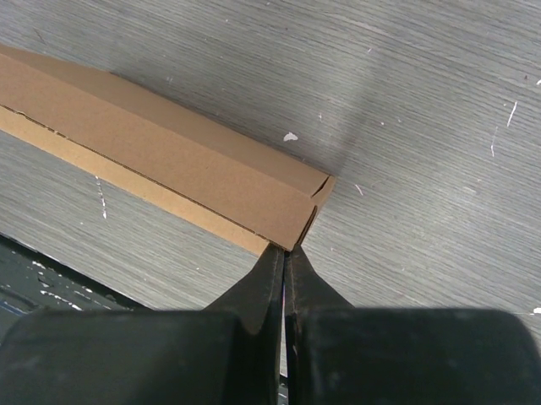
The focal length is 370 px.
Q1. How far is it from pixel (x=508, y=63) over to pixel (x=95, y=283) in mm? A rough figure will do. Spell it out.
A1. Three hundred eighty millimetres

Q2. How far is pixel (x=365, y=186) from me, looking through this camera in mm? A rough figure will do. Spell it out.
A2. Two hundred seventy millimetres

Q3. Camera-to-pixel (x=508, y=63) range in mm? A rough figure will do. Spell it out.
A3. Two hundred thirty-three millimetres

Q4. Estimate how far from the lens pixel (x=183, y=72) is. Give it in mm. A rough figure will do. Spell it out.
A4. Two hundred eighty-seven millimetres

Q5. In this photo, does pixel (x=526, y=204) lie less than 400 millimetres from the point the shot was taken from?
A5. Yes

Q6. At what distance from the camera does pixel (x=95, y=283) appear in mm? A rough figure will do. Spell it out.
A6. Three hundred forty-eight millimetres

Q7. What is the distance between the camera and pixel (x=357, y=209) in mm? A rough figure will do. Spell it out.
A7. Two hundred seventy-five millimetres

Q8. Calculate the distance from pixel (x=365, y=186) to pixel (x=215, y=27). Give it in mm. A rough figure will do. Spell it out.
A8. One hundred sixty-two millimetres

